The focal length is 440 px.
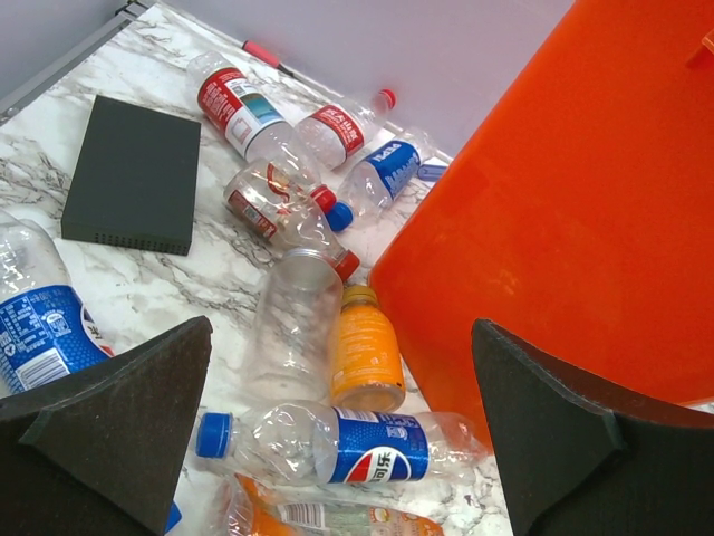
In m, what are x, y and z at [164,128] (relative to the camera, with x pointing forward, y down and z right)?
(0.440, -0.147, -0.199)

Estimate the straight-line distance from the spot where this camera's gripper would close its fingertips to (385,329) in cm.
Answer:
24.9

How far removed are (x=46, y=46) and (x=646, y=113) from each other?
580mm

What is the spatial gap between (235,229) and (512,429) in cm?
38.4

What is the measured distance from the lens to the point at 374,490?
368 millimetres

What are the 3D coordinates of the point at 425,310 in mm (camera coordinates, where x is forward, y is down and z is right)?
(418, 36, 62)

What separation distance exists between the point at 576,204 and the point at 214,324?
0.299 meters

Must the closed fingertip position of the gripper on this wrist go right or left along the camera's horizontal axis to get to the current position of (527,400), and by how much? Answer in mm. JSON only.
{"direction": "right", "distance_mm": 46}

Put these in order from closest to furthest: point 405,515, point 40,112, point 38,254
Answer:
1. point 38,254
2. point 405,515
3. point 40,112

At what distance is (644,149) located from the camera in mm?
242

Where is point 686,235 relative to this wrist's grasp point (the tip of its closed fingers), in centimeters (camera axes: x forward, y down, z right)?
(8.5, -4.0, 18.4)

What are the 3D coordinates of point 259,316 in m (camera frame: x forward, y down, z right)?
(0.385, 0.038, -0.089)

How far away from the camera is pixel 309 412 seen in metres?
0.324

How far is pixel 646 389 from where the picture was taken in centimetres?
27.1

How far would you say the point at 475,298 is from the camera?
36.4 cm

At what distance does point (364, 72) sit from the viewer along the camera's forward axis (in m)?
0.649

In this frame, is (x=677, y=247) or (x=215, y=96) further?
(x=215, y=96)

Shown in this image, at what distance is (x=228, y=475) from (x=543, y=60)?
1.169 ft

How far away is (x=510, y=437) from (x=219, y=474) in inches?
10.81

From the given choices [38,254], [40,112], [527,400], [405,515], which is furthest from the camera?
[40,112]

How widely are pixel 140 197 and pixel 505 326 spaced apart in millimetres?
333

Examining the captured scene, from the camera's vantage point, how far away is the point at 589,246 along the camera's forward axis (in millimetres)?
279

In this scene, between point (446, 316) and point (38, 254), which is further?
point (446, 316)

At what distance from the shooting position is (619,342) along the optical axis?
276 mm

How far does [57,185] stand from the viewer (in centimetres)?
38.1

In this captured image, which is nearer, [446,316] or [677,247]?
[677,247]

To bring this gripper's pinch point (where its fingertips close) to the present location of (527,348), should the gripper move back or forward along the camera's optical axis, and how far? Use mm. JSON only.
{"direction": "back", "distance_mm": 36}
